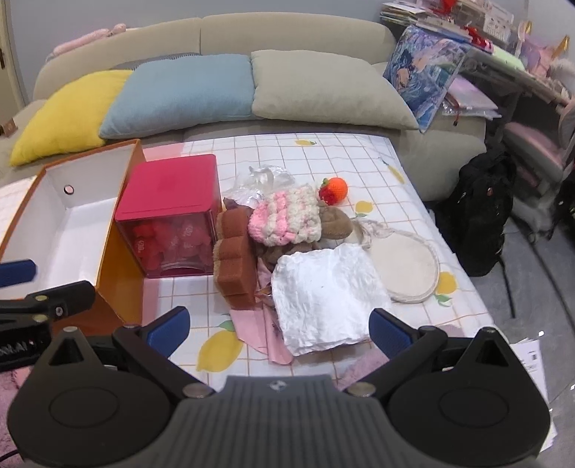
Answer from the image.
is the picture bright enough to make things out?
yes, it's brightly and evenly lit, so most things are easy to see.
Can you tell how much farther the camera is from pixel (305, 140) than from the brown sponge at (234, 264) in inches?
12.8 inches
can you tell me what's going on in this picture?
a black gripper is held over a table with a lemon-patterned cloth, where boxes, a white cloth and a pile of soft items sit in front of a sofa with cushions.
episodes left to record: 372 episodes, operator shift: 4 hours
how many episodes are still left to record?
372 episodes
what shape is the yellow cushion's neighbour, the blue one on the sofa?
it's roughly rectangular with soft, rounded corners.
